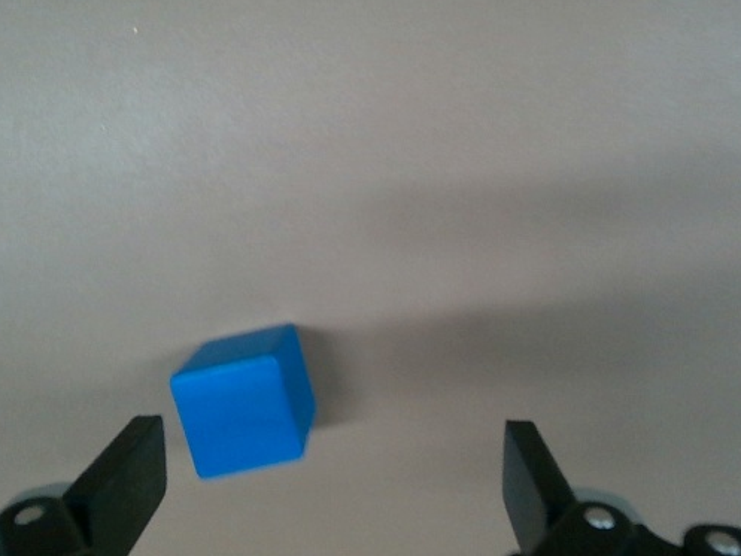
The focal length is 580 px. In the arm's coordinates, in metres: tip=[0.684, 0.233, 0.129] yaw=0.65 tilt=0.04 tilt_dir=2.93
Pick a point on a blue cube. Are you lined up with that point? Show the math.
Blue cube: pixel (243, 397)
Spot straight below the gripper: (361, 319)
Error right in the picture ≈ -0.048 m
Error up in the picture ≈ -0.022 m
Picture right, in the arm's axes = (cos(yaw), sin(yaw)) = (cos(0.65), sin(0.65)) = (0.796, 0.605)
Picture up, in the arm's axes = (-sin(yaw), cos(yaw)) = (-0.605, 0.796)
Move = error right × picture right + error up × picture up = -0.048 × (0.796, 0.605) + (-0.022) × (-0.605, 0.796) = (-0.025, -0.047) m
Target = tip + move = (0.684, 0.233) + (-0.025, -0.047) = (0.659, 0.186) m
Distance to move = √((-0.025)² + (-0.047)²) = 0.053 m
Lined up (within 0.02 m)? 0.053 ≥ 0.02, so no
